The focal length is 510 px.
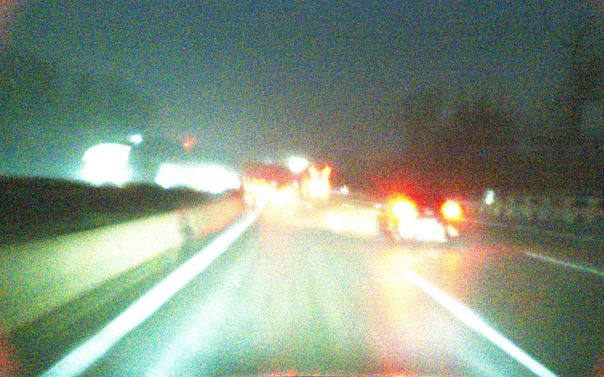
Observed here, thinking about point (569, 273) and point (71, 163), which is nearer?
point (569, 273)

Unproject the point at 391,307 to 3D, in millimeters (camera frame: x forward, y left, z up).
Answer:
(6511, -1080, -1488)

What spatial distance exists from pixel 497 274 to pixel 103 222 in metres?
6.94

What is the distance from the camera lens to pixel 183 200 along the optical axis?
16015mm

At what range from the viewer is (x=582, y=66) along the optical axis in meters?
46.7

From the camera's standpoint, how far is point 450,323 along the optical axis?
5.93 metres

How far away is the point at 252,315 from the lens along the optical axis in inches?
236

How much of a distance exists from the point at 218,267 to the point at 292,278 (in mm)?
1710

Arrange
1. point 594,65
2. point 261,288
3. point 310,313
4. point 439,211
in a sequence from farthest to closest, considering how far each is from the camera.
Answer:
point 594,65 → point 439,211 → point 261,288 → point 310,313

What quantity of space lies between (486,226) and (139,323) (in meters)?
8.96

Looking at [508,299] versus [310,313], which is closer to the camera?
[310,313]

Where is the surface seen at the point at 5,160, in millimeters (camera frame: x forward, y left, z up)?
(51746, 30699, 2446)

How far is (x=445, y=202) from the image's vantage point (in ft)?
40.4

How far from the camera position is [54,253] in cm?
662

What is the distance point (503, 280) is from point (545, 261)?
272cm

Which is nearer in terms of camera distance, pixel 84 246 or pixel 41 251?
pixel 41 251

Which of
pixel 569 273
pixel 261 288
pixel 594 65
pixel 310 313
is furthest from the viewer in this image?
pixel 594 65

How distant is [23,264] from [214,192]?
2470 cm

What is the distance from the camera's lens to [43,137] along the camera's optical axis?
215 ft

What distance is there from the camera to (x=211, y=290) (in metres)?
7.44

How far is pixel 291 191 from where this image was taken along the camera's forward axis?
1404 inches

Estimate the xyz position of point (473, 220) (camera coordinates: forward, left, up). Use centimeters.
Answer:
(1243, -408, -82)

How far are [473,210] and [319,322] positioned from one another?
775 cm
